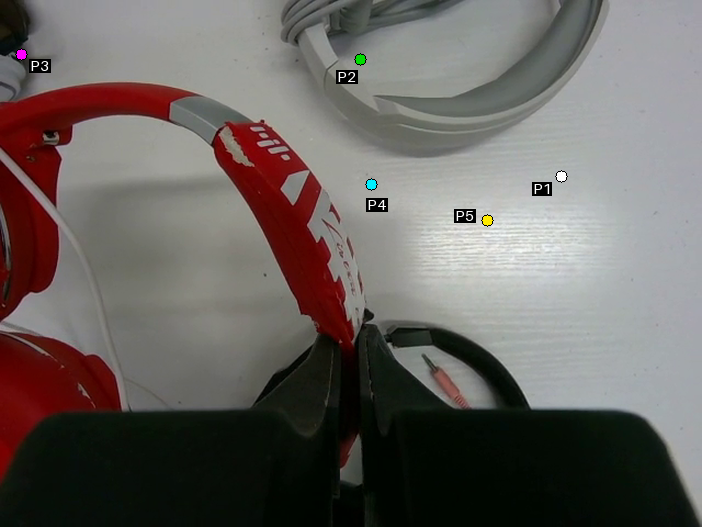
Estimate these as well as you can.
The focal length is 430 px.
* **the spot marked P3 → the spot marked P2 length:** 25.0 cm.
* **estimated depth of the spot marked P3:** 31.5 cm.
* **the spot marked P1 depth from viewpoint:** 29.0 cm.
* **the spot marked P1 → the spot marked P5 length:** 5.7 cm.
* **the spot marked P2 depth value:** 29.7 cm.
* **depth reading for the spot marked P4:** 30.0 cm.
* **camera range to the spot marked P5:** 29.5 cm.
